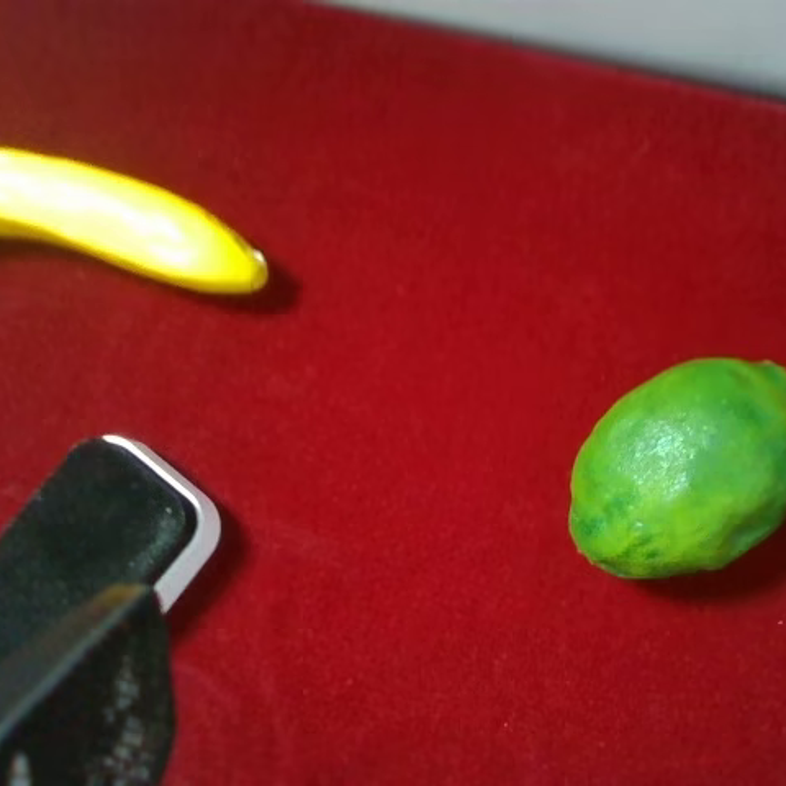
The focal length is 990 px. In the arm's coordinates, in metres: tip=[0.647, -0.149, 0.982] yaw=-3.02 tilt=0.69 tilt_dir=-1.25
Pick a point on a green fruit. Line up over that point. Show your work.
Green fruit: pixel (693, 467)
Where the gripper would land: (613, 669)
Error right in the image ≈ 0.028 m
Error up in the image ≈ 0.058 m
Image right, in the arm's axes = (cos(yaw), sin(yaw)) = (cos(-3.02), sin(-3.02)) = (-0.993, -0.121)
Image up, in the arm's axes = (-sin(yaw), cos(yaw)) = (0.121, -0.993)
Move = error right × image right + error up × image up = 0.028 × (-0.993, -0.121) + 0.058 × (0.121, -0.993) = (-0.021, -0.061) m
New position = tip + move = (0.647, -0.149) + (-0.021, -0.061) = (0.626, -0.210) m
Length of the move = √((-0.021)² + (-0.061)²) = 0.065 m
Lined up before moving (within 0.02 m)? 0.065 ≥ 0.02, so no
